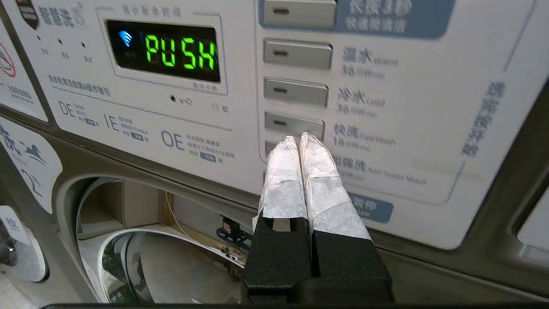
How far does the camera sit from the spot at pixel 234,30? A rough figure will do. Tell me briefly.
13 cm from the camera.

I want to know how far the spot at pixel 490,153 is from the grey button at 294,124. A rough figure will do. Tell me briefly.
Straight line: 8 cm.

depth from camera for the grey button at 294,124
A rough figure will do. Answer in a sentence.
The depth is 14 cm.

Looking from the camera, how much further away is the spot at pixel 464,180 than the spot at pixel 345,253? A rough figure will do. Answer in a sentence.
I'd say 4 cm.

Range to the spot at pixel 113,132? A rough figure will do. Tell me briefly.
Roughly 20 cm.

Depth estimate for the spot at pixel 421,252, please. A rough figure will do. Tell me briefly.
Depth: 14 cm.

